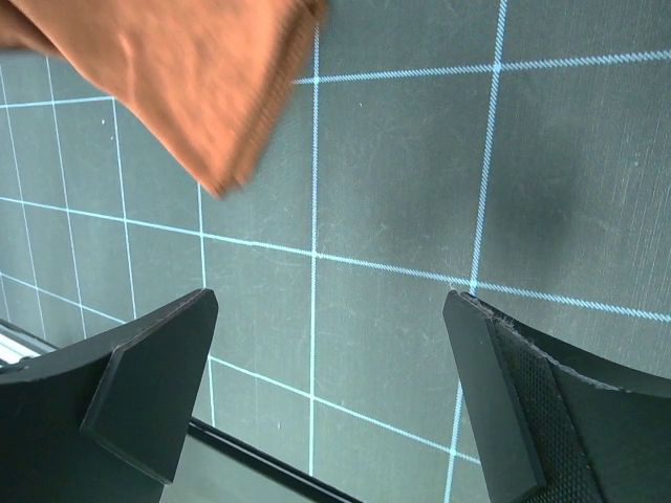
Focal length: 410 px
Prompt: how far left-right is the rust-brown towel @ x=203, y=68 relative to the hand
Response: Roughly 0.089 meters to the left.

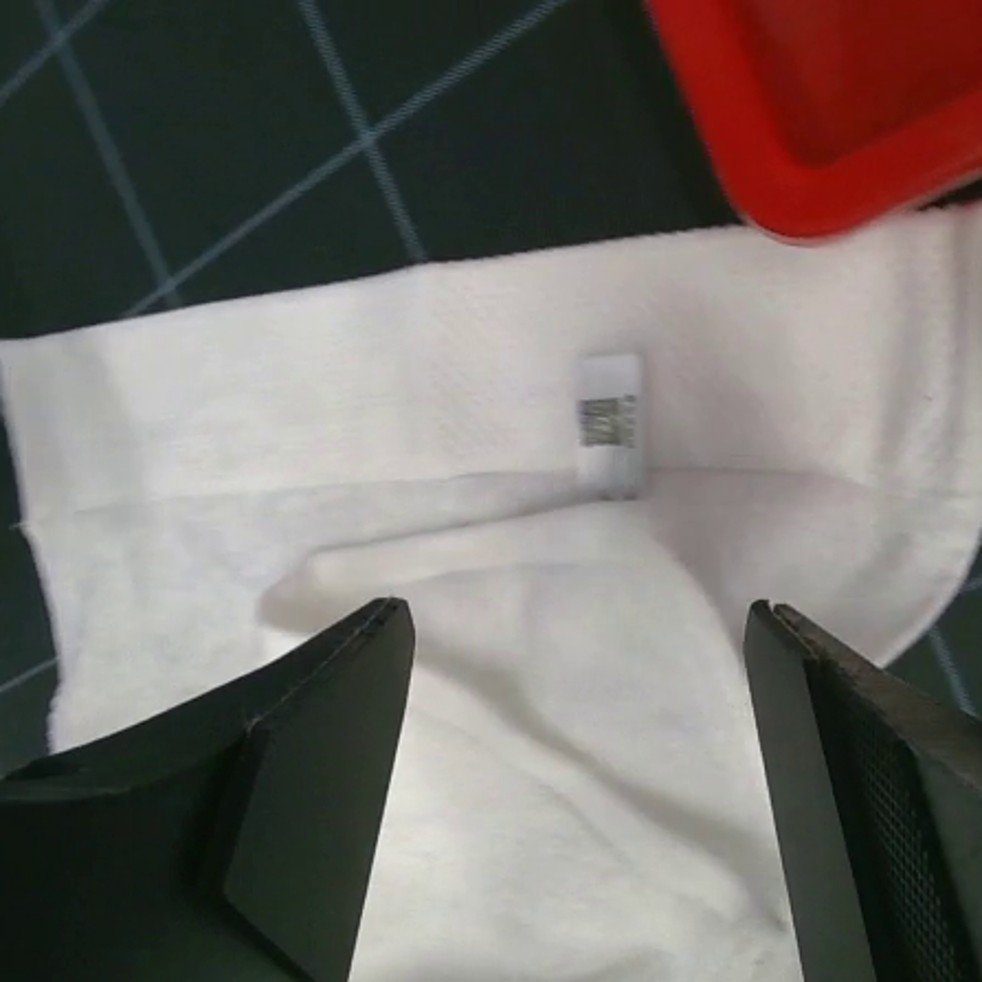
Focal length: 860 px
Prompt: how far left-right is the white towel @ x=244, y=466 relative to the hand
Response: Roughly 0.136 meters to the left.

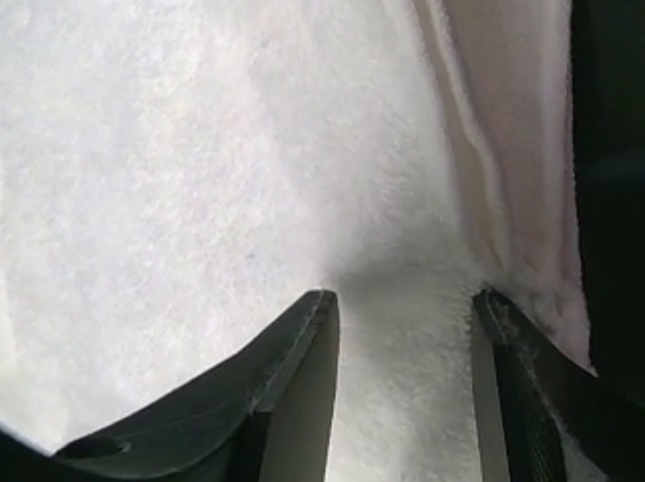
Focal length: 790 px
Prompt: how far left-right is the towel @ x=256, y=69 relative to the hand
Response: Roughly 0.030 meters to the left.

